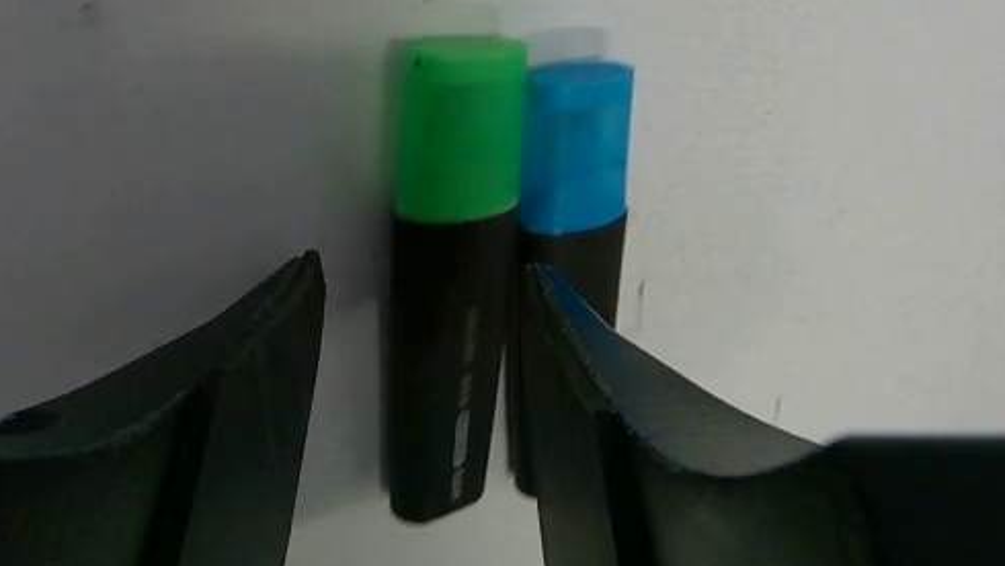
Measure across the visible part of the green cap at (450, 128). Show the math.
True size ≈ 2.4 cm
Edge pixels: (400, 125), (522, 133)
Apparent size = sqrt((522 - 400)^2 + (133 - 125)^2) = 122 px
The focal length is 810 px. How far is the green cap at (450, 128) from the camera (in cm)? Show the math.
Distance = focal length * true size / apparent size = 810 * 2.4 / 122 = 15.9 cm
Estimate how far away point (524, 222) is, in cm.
16.9
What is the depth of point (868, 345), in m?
0.28
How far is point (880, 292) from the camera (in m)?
0.27
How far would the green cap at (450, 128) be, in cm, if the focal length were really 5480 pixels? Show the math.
Distance = focal length * true size / apparent size = 5480 * 2.4 / 122 = 107.8 cm
